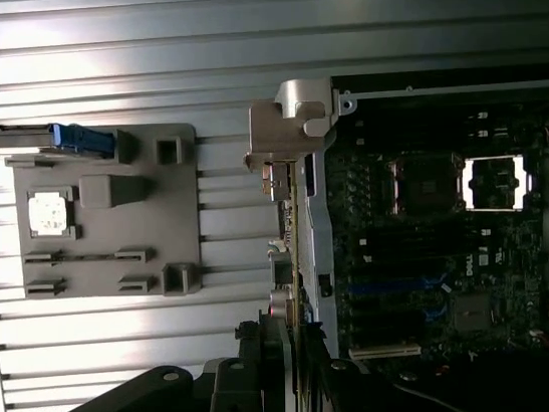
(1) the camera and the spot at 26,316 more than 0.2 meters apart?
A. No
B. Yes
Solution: B
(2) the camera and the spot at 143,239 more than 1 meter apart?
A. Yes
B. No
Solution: B
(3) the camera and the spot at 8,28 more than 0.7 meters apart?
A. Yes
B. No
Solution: B
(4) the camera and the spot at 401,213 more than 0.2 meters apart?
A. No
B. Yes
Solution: B
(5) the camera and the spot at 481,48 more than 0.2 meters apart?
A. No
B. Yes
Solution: B
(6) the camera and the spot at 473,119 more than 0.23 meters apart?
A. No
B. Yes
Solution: B
